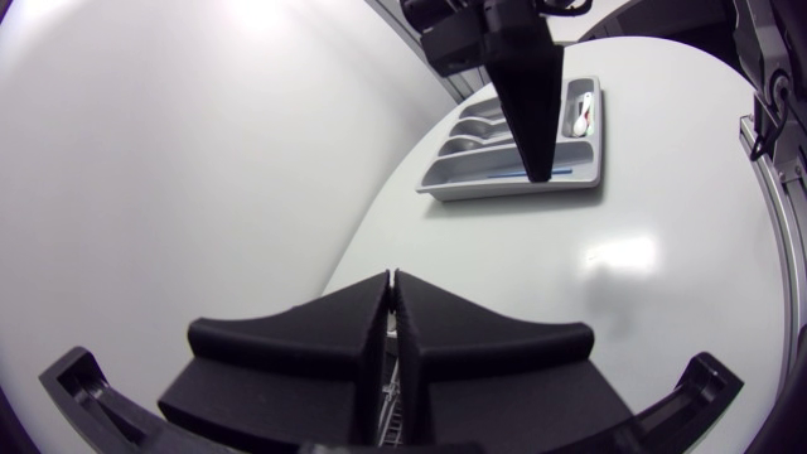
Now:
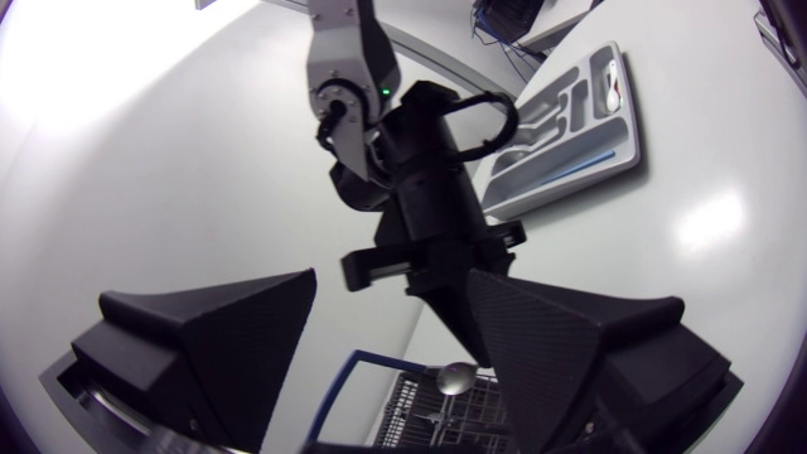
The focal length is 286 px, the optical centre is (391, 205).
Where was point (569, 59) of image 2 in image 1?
hidden
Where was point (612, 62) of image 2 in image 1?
[588, 93]
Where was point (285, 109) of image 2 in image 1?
[244, 32]
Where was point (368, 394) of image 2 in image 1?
hidden
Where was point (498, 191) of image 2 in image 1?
[441, 172]
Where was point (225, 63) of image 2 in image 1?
out of view
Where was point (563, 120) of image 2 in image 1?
hidden
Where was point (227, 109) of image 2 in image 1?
[187, 17]
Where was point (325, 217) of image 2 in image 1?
[255, 155]
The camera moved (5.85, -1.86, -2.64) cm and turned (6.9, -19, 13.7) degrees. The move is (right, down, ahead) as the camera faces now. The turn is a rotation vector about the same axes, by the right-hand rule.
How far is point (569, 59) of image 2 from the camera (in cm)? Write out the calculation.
In image 1: hidden, so can't triangulate
Estimated depth ≈ 53.5 cm
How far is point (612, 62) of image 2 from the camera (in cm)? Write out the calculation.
In image 1: (588, 93)
Lens distortion: too large to triangulate
Estimated depth ≈ 35.3 cm
